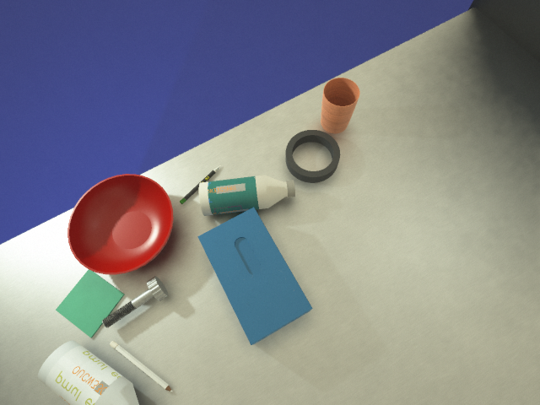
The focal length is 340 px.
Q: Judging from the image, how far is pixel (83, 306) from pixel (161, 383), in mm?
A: 182 millimetres
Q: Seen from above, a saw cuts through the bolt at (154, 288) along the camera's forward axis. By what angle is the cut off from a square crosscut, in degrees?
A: 35°
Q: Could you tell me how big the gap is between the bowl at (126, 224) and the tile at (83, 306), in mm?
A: 26 millimetres
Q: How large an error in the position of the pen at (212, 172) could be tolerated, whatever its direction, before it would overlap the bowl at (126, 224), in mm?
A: 27 millimetres
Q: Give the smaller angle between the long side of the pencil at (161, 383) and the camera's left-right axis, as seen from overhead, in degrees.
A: 33°
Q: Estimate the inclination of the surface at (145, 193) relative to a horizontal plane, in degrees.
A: 44°
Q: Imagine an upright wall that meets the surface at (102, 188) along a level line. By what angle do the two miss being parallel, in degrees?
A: 22°
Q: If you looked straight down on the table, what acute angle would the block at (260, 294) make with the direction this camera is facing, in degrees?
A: 24°
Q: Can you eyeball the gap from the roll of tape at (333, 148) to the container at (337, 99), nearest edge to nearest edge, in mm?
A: 17 millimetres
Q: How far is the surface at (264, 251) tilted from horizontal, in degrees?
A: 0°
